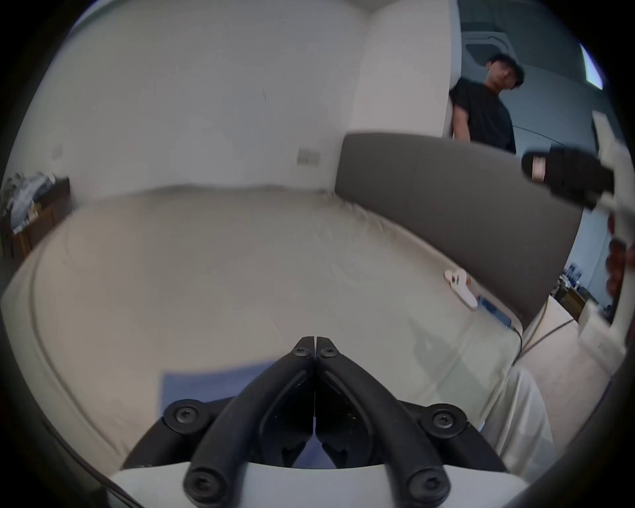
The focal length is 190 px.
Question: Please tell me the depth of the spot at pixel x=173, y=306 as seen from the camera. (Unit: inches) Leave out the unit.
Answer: 10.6

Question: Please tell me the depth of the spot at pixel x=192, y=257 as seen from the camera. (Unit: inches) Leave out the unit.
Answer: 16.1

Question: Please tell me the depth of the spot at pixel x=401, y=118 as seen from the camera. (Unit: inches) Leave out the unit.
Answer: 32.8

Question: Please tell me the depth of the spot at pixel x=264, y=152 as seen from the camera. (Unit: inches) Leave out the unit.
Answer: 44.8

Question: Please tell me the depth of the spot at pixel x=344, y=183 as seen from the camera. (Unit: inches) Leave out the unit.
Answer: 51.6

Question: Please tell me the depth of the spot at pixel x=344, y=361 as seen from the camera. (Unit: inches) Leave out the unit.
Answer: 3.1

